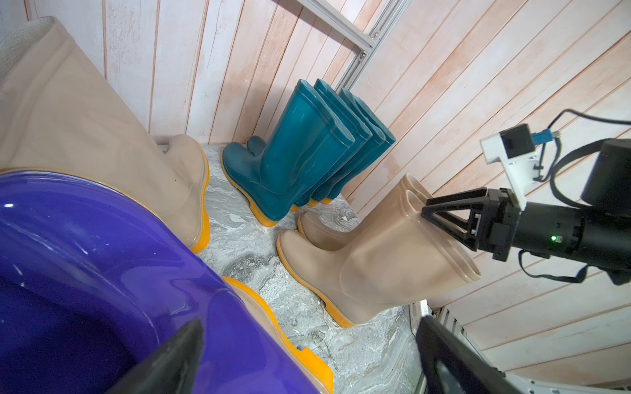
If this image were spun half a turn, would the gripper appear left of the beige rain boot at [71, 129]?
yes
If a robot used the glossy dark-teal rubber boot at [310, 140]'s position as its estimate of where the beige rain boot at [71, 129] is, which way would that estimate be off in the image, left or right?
right
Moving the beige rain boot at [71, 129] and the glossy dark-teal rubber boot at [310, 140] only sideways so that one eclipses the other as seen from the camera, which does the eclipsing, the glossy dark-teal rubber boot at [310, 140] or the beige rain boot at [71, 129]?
the beige rain boot
